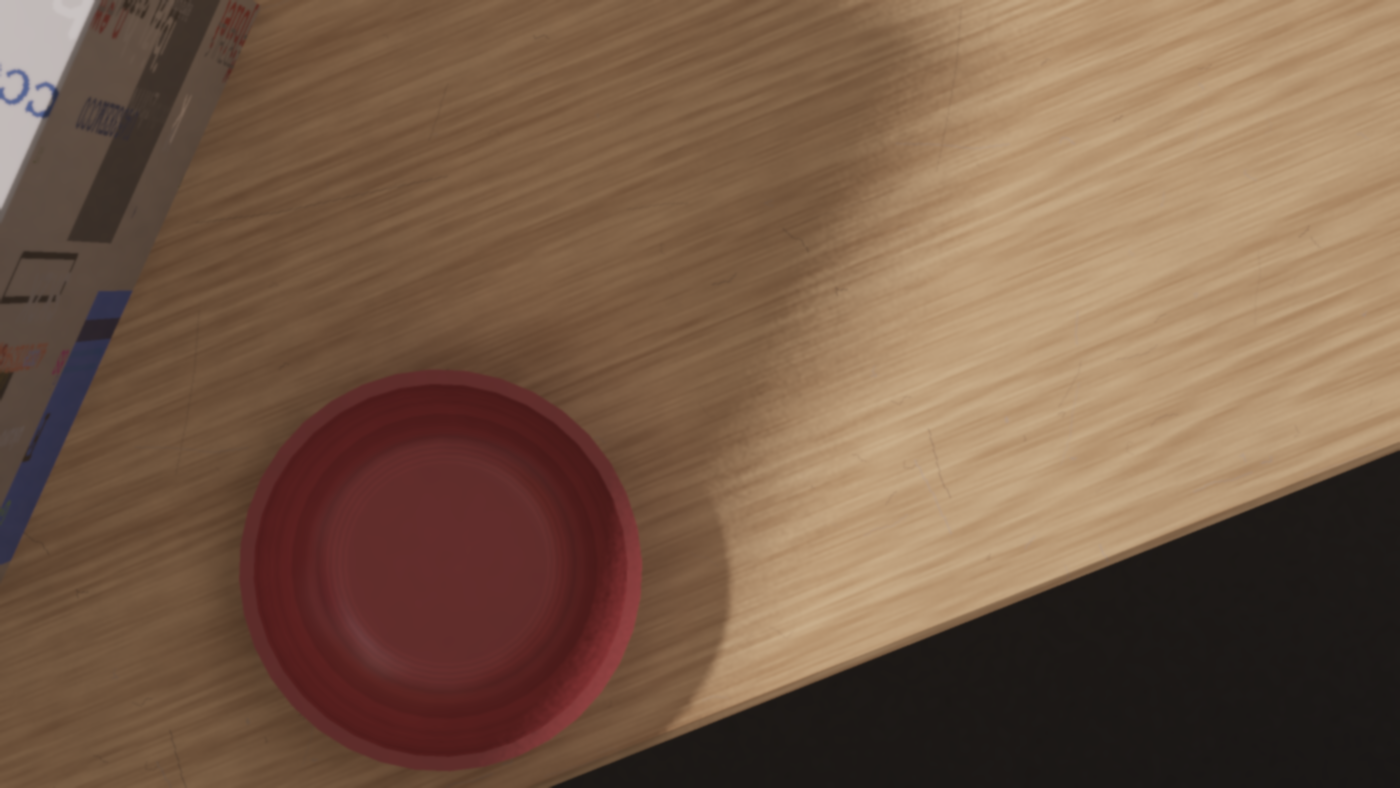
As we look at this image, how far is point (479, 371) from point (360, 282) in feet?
0.10

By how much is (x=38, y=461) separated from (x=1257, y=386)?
0.838 ft

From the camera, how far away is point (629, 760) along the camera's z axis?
1.30 m

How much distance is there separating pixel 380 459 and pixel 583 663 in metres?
0.06

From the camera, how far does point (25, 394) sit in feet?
2.02

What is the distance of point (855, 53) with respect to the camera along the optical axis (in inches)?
26.83

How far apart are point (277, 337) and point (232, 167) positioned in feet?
0.12

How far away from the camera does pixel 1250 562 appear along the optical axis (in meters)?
1.30

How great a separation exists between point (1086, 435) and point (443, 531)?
5.42 inches

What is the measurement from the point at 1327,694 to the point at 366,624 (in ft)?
2.30

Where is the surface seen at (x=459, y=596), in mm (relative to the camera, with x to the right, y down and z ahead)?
(-51, 43, 682)

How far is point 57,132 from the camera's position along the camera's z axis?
541 millimetres

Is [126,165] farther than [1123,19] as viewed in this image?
No

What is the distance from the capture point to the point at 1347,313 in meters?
0.68

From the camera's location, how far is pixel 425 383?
663 mm

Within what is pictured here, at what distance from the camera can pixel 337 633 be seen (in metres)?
0.68

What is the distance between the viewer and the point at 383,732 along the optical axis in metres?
0.67

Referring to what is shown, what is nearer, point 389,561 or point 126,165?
point 126,165

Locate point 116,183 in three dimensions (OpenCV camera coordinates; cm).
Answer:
(-11.1, -4.0, 61.2)

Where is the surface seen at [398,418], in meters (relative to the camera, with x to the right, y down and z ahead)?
(-0.063, 0.005, 0.673)
